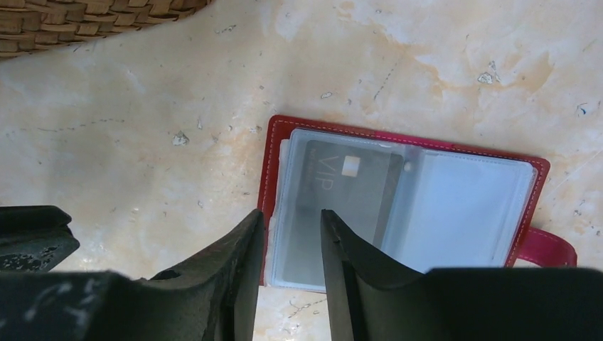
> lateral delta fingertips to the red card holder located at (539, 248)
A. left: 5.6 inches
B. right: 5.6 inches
B. right: 5.6 inches
